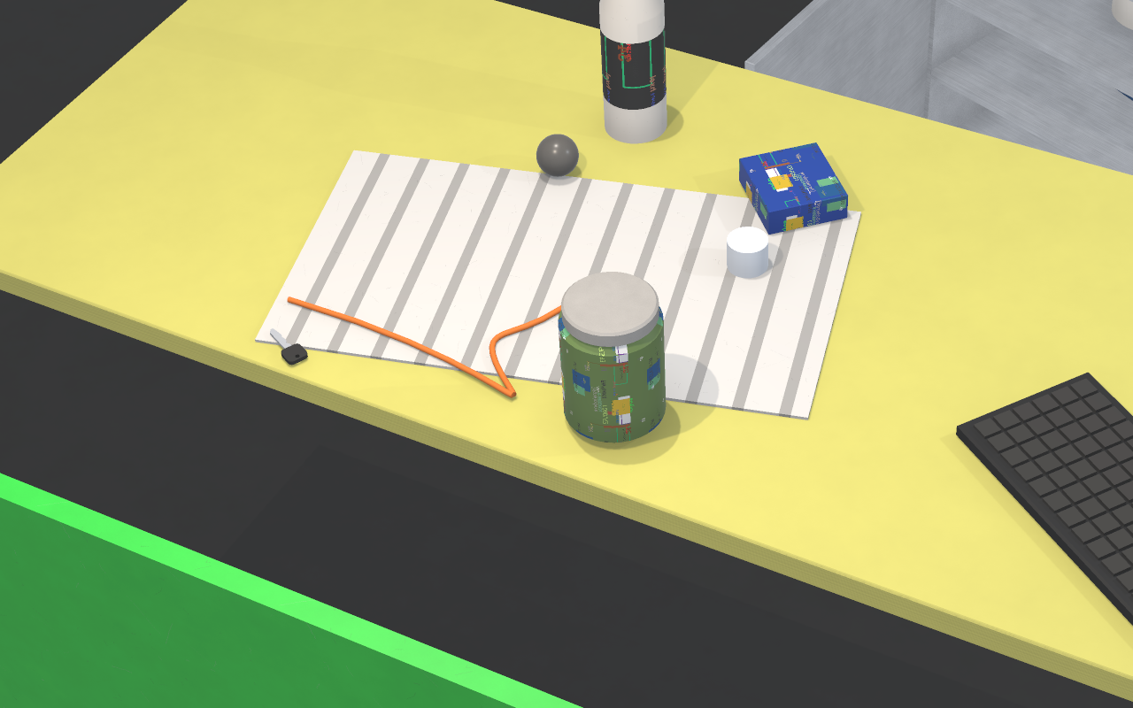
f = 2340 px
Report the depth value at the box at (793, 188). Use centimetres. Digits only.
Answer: 211
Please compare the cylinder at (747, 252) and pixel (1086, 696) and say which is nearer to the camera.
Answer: cylinder at (747, 252)
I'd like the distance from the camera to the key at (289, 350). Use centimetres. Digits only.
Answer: 202
